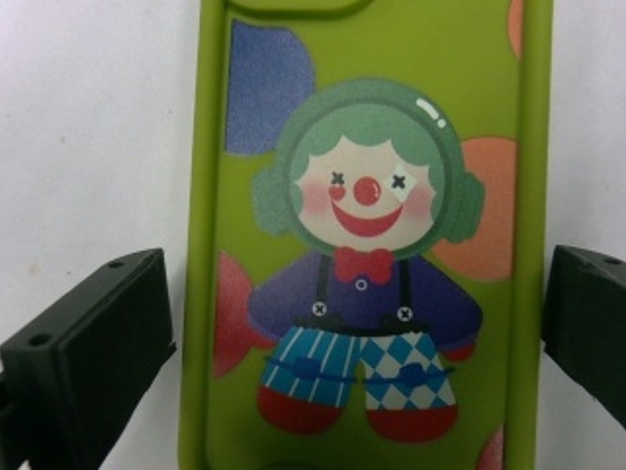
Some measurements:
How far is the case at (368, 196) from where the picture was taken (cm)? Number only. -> 8.5
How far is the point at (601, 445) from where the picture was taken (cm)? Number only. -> 10.0
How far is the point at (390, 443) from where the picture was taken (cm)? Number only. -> 8.6
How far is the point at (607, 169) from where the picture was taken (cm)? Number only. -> 10.1
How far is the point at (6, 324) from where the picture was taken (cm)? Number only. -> 11.4
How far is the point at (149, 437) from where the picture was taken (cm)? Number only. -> 9.8
